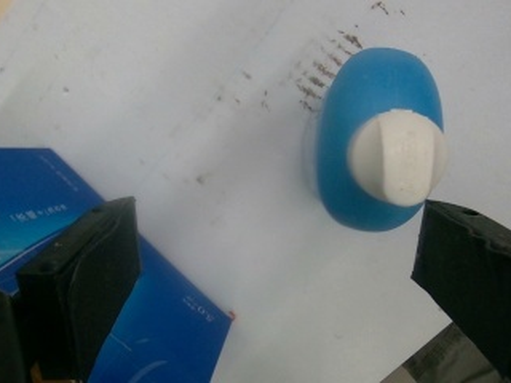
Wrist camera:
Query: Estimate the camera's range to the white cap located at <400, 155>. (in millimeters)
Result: 115mm
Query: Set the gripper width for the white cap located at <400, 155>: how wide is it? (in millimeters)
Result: 31mm
